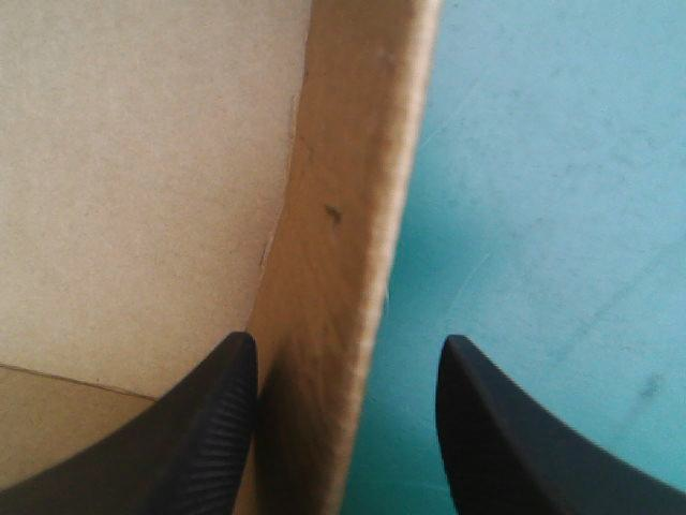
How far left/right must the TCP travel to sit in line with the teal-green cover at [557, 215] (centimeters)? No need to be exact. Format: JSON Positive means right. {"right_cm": 7}
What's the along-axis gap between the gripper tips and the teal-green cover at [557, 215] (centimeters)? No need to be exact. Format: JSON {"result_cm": 6}
